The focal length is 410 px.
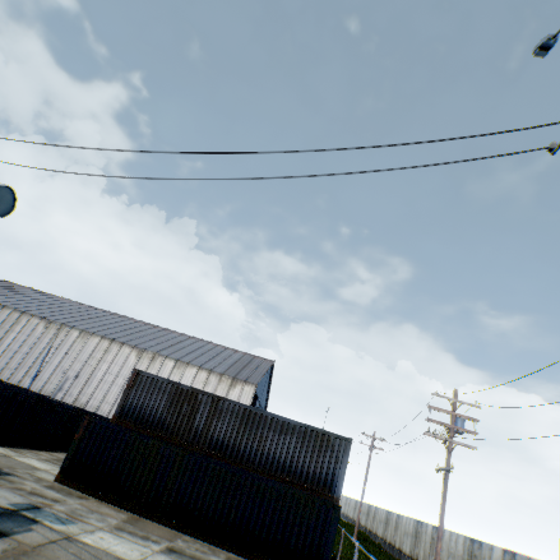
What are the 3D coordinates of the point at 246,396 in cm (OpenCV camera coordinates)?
(-396, 1320, 4586)

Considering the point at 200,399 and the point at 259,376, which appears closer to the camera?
the point at 200,399

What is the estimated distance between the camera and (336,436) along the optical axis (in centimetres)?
2070

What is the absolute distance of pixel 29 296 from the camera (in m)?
59.1

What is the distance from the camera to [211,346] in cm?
5835

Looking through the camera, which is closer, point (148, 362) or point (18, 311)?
point (148, 362)

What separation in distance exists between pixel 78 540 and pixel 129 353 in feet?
128

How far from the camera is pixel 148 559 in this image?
38.7 feet

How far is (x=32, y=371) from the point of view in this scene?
45.9 m

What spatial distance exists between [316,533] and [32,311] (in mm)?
49282

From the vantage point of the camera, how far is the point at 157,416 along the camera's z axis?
21135 mm

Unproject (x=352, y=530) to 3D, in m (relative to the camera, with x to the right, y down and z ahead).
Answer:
(8.49, 30.19, 49.65)

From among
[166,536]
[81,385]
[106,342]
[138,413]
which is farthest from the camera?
[106,342]

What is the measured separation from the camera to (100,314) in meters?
59.7

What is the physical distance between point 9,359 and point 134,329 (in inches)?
603

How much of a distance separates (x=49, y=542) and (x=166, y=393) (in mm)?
11471

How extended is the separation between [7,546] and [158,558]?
479cm

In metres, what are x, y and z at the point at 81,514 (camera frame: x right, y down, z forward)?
(-7.03, 8.25, 13.86)

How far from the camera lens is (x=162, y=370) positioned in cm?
4708

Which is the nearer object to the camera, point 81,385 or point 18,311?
point 81,385

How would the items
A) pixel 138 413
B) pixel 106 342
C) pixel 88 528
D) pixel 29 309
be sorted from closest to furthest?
pixel 88 528 → pixel 138 413 → pixel 106 342 → pixel 29 309

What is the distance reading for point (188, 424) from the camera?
21.0 metres

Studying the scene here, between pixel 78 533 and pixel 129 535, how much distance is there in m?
2.32
